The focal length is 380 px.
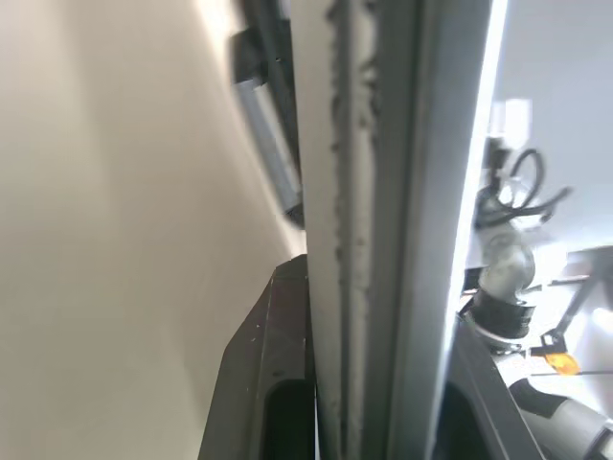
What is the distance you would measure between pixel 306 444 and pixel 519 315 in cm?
36.6

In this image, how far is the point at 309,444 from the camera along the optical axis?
0.199 ft

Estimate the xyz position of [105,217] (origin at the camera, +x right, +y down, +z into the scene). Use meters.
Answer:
(-0.064, -0.004, 0.120)

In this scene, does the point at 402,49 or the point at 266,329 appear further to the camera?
the point at 266,329

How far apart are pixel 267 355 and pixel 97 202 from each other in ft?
0.288

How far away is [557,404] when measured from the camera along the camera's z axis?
344mm

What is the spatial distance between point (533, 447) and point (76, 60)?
6.22 inches

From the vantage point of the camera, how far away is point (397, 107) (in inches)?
1.68

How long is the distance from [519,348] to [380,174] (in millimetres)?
395

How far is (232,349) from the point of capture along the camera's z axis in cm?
6.3

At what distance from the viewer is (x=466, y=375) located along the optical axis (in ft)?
0.205

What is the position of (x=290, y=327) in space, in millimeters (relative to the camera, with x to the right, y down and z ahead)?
(-3, 17, 64)

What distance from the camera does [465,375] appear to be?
2.45 inches

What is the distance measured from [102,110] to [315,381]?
0.121 meters

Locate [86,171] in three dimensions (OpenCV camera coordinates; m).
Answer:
(-0.070, -0.018, 0.119)

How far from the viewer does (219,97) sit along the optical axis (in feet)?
0.696

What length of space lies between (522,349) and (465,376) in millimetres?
369

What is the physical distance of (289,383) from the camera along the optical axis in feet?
0.193

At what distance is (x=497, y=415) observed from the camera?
5.8 centimetres
